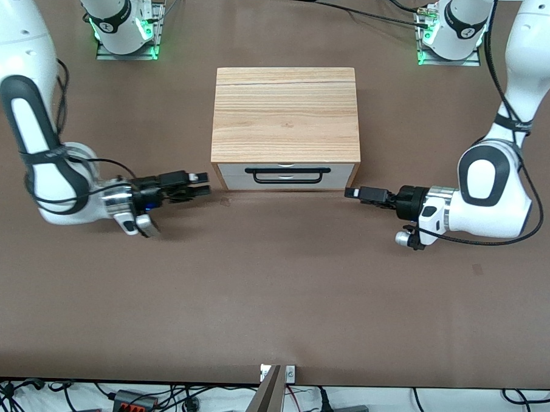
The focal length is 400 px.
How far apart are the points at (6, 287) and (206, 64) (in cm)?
84.3
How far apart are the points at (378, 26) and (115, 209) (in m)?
1.002
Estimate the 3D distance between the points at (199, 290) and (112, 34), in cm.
81.0
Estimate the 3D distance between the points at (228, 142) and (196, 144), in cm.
27.1
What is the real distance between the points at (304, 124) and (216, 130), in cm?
20.9
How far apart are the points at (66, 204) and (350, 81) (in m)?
0.688
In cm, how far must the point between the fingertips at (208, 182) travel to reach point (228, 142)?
10.5
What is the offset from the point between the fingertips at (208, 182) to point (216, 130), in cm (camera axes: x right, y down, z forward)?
1.7, -12.6, 1.5
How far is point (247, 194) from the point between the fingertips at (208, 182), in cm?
20.7
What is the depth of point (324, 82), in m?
0.985
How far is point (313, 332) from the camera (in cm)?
99.7
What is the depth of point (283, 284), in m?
1.034
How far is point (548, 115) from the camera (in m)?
1.194
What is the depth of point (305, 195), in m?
1.115
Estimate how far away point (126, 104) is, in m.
1.211
